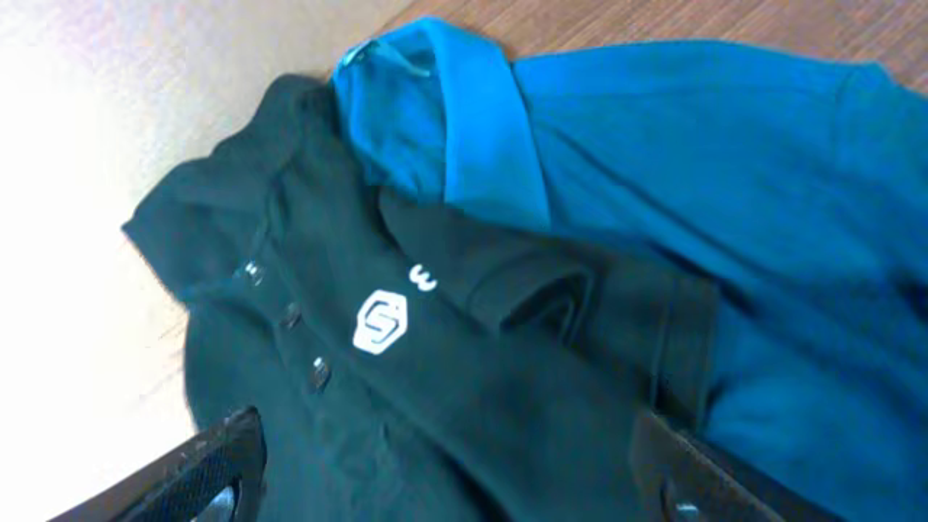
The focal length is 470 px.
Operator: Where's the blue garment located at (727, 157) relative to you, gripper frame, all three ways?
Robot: Right: 11.5 cm / up: 2.8 cm / forward: 13.1 cm.
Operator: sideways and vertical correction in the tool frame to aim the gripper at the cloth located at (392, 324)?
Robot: Left: 2.6 cm / down: 2.4 cm.
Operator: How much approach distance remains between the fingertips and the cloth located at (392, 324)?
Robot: 7.9 cm.
